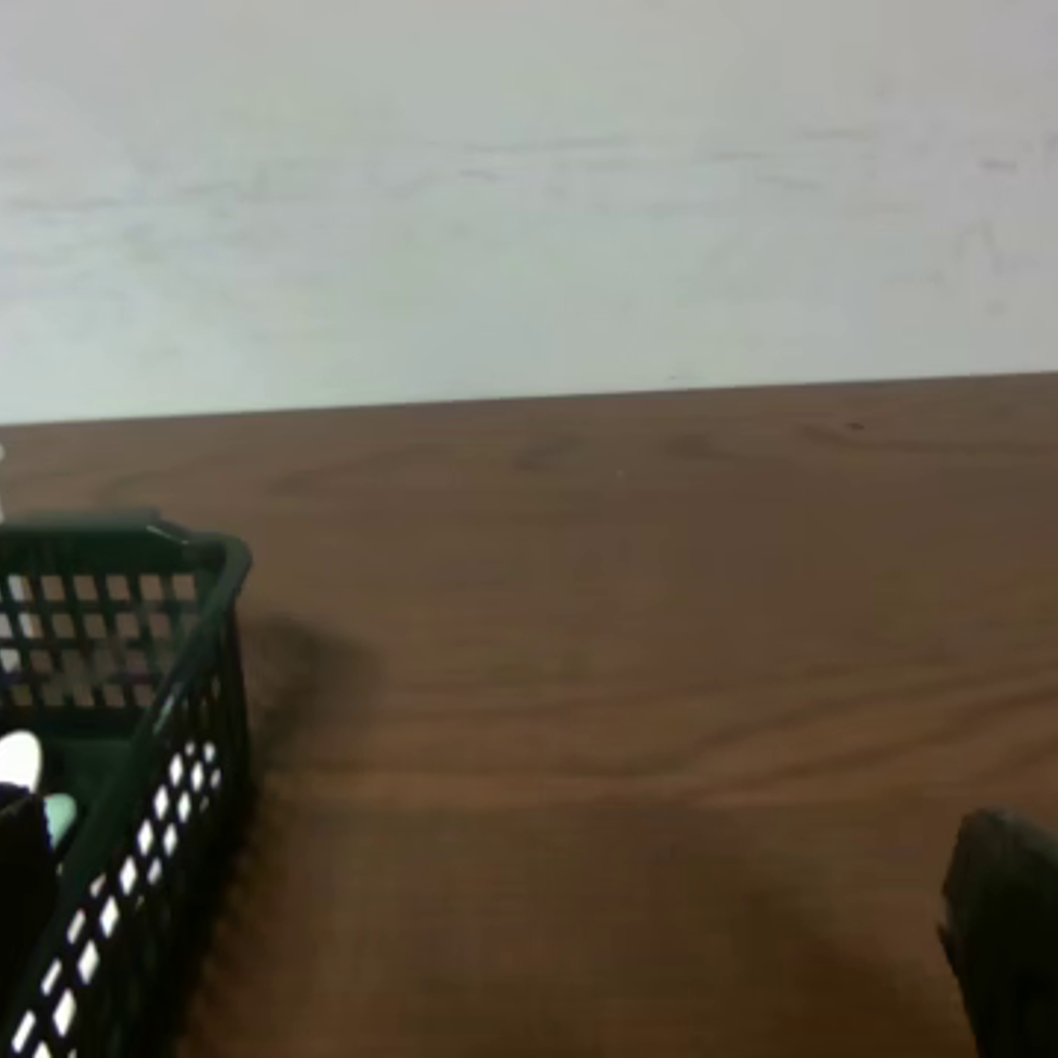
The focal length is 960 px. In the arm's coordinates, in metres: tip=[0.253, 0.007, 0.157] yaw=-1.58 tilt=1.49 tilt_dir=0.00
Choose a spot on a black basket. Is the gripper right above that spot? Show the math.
Black basket: at (51, 627)
Where the gripper would land: below the image
Offset right in the image ≈ -0.170 m
Offset up in the image ≈ 0.210 m
Image right, in the arm's axes = (cos(yaw), sin(yaw)) = (cos(-1.58), sin(-1.58)) = (-0.009, -1.000)
Image up, in the arm's axes = (-sin(yaw), cos(yaw)) = (1.000, -0.009)
Move = offset right × image right + offset up × image up = -0.170 × (-0.009, -1.000) + 0.210 × (1.000, -0.009) = (0.212, 0.168) m
Goal = tip + move = (0.253, 0.007) + (0.212, 0.168) = (0.465, 0.175) m
Distance to move = √(0.212² + 0.168²) = 0.270 m
Lined up (within 0.02 m)? 0.270 ≥ 0.02, so no
